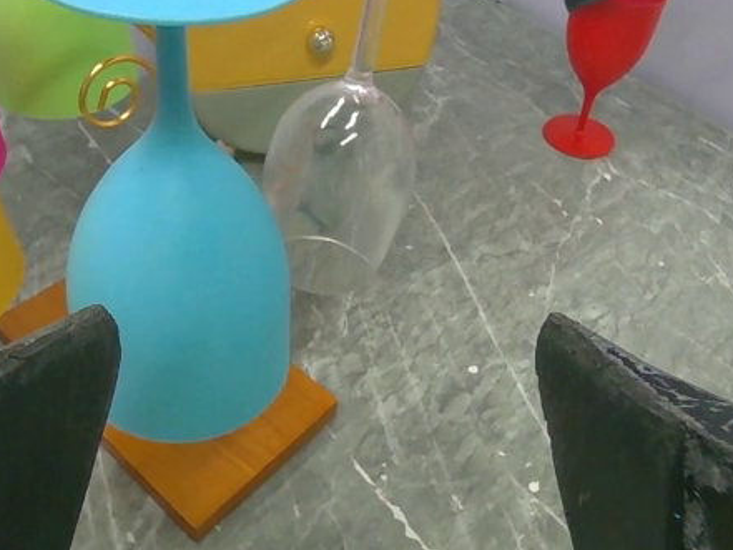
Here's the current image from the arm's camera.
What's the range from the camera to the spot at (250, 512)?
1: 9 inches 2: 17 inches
2: 17 inches
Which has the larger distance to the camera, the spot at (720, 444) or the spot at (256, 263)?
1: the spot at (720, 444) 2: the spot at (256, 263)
2: the spot at (256, 263)
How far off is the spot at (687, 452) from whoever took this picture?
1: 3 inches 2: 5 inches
1: 3 inches
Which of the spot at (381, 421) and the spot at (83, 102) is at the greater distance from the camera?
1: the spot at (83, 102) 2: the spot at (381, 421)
2: the spot at (381, 421)
